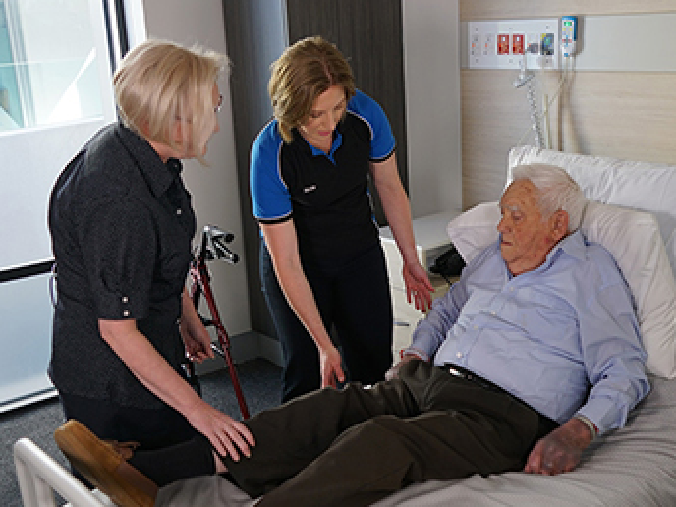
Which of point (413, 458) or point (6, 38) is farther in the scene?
point (6, 38)

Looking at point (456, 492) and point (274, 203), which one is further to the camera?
point (274, 203)

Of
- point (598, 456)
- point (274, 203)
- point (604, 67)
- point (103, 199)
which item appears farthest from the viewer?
point (604, 67)

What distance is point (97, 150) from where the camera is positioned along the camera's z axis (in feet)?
5.37

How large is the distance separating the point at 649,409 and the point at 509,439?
0.38 m

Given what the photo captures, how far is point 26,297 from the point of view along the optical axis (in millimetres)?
3599

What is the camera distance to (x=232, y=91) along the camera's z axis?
3651mm

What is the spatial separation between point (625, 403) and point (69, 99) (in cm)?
259

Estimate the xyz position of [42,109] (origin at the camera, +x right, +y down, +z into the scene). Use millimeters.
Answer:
(-1173, -573, 3513)

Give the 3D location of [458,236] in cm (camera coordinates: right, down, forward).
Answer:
(35, -5, 248)

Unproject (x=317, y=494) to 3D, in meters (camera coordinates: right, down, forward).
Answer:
(-0.04, 0.46, 1.67)

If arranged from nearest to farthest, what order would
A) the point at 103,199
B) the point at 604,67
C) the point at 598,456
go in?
the point at 103,199
the point at 598,456
the point at 604,67

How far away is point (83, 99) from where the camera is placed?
362cm

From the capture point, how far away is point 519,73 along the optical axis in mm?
3278

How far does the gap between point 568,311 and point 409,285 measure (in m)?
0.69

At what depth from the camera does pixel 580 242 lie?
2167 mm

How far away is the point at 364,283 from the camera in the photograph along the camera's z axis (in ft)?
8.30

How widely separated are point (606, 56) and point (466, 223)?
0.95 meters

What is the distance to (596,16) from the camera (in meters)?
2.97

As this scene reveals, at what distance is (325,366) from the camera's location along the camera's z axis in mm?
2268

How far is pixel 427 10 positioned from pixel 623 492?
2316 mm

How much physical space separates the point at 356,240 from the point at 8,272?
1696 mm

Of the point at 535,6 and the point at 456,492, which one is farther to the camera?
the point at 535,6
